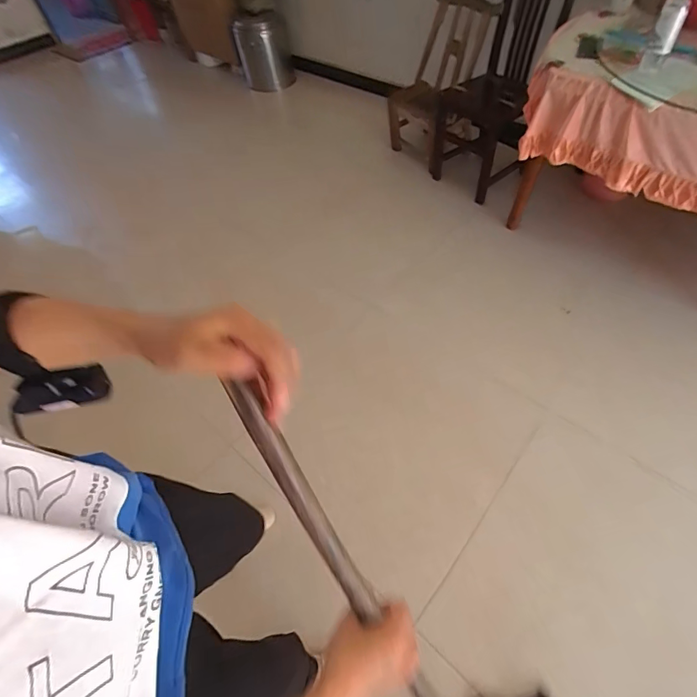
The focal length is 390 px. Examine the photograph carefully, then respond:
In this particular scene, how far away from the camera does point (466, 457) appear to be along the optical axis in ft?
4.645

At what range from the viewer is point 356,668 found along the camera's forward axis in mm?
404

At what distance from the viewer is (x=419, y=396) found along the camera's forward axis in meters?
1.532

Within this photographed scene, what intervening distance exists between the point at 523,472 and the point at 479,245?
113.5 cm

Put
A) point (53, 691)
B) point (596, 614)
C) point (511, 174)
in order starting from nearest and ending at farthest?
point (53, 691), point (596, 614), point (511, 174)

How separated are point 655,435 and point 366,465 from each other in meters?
1.025

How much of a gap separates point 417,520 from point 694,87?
157.8 cm

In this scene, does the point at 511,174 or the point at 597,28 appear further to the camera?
the point at 511,174

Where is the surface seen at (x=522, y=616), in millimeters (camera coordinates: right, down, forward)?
(513, 779, 1150)

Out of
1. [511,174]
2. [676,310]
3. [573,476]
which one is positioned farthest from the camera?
[511,174]

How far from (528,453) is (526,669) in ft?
1.934

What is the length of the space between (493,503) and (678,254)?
4.073 ft

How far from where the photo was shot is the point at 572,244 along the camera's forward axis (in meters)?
1.655

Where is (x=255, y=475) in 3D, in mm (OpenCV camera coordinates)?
(-292, 405, 1320)

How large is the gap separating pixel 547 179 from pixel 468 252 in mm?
509

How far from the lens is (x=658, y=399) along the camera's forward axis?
1.352 meters

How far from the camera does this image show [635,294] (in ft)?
5.024

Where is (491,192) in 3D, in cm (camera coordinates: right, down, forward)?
(72.7, -79.0, 190.6)

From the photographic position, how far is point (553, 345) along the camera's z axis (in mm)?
1522

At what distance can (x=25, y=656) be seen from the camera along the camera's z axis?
0.770ft

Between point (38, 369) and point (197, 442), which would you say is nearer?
point (38, 369)

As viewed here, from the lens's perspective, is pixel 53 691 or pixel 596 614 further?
pixel 596 614

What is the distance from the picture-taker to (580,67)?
1201 mm
